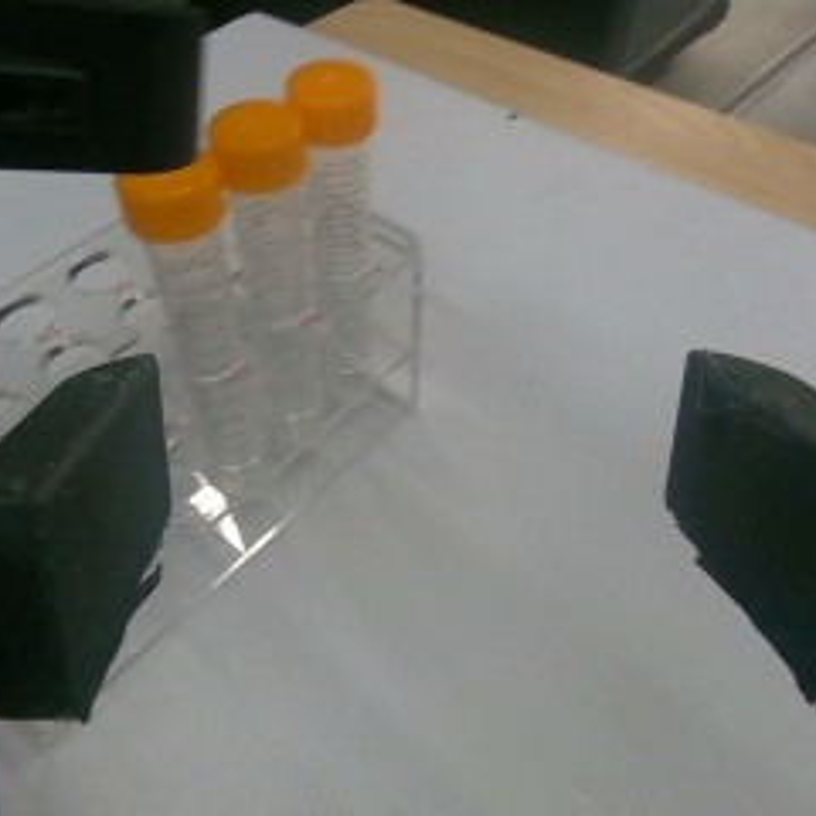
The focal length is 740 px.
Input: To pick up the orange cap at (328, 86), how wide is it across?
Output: About 19 mm
